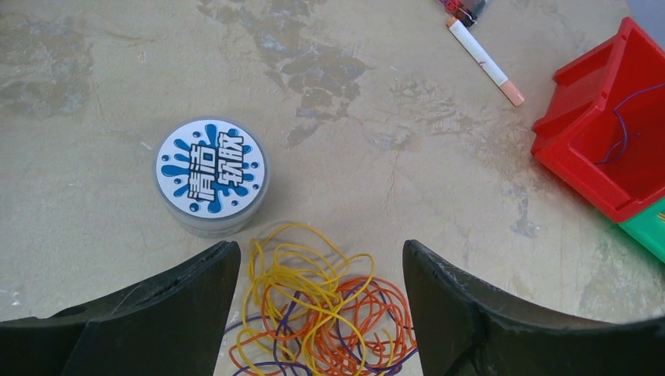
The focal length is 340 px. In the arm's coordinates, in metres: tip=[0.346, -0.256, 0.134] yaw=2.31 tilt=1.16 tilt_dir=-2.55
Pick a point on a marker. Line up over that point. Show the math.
Marker: at (467, 41)
Going straight down, the gripper lands at: (277, 268)
Offset right in the picture: about 0.192 m
Offset up in the picture: about 0.247 m
Picture right, in the arm's axes = (cos(yaw), sin(yaw)) = (cos(2.31), sin(2.31)) = (-0.674, 0.739)
Picture up, in the arm's axes = (-sin(yaw), cos(yaw)) = (-0.739, -0.674)
Move = offset right * picture right + offset up * picture up = 0.192 * (-0.674, 0.739) + 0.247 * (-0.739, -0.674) = (-0.312, -0.025) m
Target = tip + move = (0.346, -0.256) + (-0.312, -0.025) = (0.034, -0.281) m
Distance to move = sqrt((-0.312)^2 + (-0.025)^2) = 0.313 m
Lined up before moving (within 0.02 m)? 0.313 >= 0.02, so no
